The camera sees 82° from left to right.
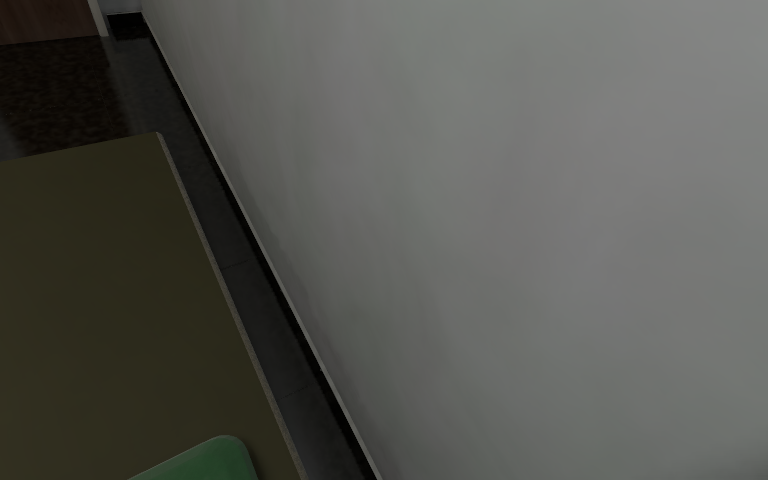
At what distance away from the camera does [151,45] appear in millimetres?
3206

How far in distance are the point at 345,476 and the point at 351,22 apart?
4.952 feet

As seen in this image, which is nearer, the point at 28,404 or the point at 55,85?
the point at 28,404

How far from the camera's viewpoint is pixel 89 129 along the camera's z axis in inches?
100.81

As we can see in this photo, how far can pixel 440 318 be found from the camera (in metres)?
0.791

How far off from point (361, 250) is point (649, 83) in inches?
28.70

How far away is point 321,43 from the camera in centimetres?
85.5

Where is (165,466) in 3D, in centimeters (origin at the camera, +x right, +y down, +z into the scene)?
(-53.5, 55.4, 107.4)

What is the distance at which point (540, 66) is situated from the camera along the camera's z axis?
0.441 m

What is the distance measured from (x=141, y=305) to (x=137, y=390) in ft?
0.943

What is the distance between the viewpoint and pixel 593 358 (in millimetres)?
504

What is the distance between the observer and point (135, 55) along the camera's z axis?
121.97 inches

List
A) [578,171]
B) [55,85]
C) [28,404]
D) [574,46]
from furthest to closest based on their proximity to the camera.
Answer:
[55,85], [28,404], [578,171], [574,46]

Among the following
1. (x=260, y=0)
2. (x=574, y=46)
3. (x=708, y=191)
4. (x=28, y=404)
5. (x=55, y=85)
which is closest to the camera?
(x=708, y=191)

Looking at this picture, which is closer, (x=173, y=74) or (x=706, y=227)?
(x=706, y=227)

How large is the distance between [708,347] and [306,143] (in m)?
0.934

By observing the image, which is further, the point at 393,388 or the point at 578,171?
the point at 393,388

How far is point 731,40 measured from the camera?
30.2 centimetres

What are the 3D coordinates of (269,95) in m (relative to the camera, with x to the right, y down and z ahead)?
(-0.326, -0.412, 1.251)

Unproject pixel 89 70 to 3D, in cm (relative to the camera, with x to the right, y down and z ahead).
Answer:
(-195.5, -112.5, 291.4)

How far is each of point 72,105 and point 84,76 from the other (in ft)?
1.056

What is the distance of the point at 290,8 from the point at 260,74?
367 millimetres

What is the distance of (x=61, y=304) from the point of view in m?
1.393
